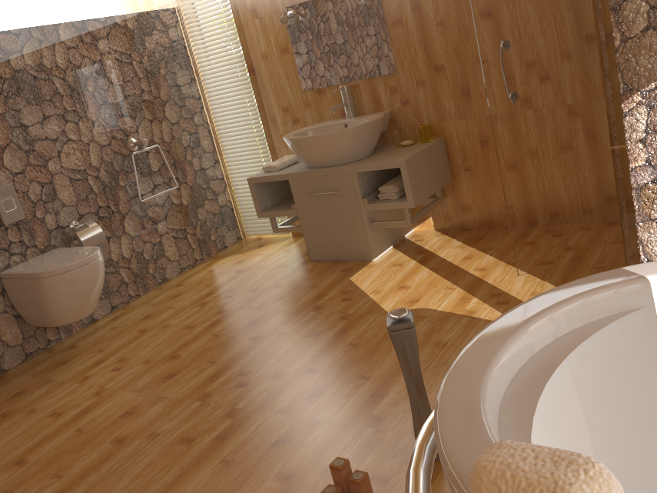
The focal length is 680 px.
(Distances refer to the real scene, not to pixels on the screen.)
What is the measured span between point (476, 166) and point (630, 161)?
169cm

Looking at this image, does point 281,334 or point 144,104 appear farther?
point 144,104

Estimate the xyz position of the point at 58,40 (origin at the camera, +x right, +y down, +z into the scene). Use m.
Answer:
(-1.56, -1.19, 3.95)

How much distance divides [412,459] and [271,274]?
10.2 feet

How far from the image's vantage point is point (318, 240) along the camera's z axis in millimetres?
4124

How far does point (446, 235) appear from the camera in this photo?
406cm

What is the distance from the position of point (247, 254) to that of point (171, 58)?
1.43 metres

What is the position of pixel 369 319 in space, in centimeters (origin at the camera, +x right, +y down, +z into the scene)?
(19, 34, 317)

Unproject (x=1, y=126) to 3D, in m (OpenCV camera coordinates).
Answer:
(-1.75, -0.64, 3.67)

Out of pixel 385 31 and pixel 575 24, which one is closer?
pixel 575 24

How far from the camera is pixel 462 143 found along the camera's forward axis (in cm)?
392

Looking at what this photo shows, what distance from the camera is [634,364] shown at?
4.31ft

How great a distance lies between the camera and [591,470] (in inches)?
28.4

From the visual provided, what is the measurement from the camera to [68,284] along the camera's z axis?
3448 millimetres

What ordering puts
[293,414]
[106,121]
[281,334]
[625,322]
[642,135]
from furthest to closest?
1. [106,121]
2. [281,334]
3. [293,414]
4. [642,135]
5. [625,322]

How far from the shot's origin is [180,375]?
3.09 metres

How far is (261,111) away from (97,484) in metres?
2.86

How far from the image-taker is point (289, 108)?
4504mm

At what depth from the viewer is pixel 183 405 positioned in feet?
9.19

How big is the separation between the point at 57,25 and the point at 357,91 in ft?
5.87

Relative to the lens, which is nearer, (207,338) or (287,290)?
(207,338)

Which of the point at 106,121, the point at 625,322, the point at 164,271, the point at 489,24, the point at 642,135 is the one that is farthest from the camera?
the point at 164,271

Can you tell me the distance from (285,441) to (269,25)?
2891mm
